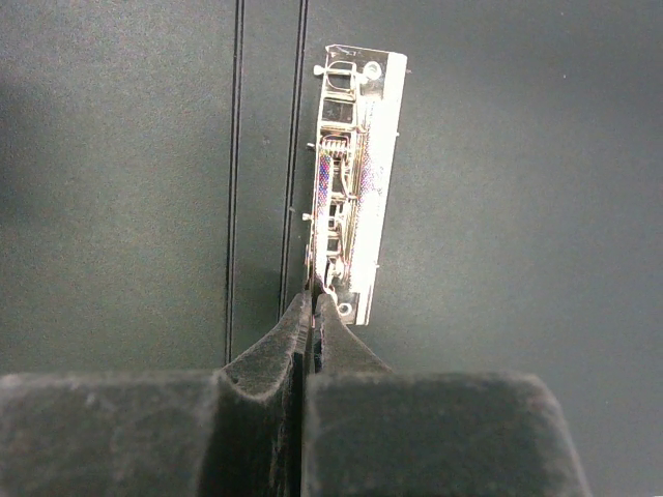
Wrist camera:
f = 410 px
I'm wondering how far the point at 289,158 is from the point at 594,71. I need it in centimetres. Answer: Around 12.0 centimetres.
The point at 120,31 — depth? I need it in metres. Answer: Estimated at 0.119 metres.
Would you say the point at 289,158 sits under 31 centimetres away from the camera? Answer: yes
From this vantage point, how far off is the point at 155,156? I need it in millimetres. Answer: The depth is 131 millimetres.
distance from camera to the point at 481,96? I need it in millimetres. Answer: Around 146 millimetres.
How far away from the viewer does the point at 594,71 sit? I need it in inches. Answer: The point at 594,71 sits about 6.0 inches away.
